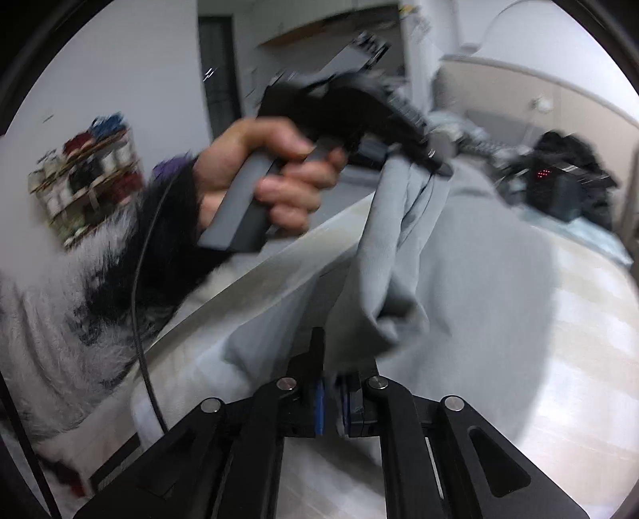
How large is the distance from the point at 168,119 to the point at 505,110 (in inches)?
110.34

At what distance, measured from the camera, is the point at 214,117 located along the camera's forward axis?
2237 millimetres

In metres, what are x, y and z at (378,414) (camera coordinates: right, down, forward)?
(0.016, 0.046, 0.072)

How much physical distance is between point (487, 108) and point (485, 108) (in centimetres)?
2.4

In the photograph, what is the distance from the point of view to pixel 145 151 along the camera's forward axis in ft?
3.985

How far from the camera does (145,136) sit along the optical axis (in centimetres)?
116.6

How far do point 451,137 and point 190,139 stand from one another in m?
1.925

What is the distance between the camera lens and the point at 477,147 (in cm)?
132.5

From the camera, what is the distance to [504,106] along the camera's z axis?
1.384 metres

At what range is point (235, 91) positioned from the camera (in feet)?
7.447

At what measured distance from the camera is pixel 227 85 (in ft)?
7.042

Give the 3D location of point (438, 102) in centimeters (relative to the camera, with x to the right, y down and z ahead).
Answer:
(88.5, -141.3, 147.7)

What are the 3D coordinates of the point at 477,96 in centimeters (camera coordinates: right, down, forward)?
(136.9, -168.0, 149.9)

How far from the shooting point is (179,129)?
136.2cm

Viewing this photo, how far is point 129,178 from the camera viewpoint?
105.8 centimetres
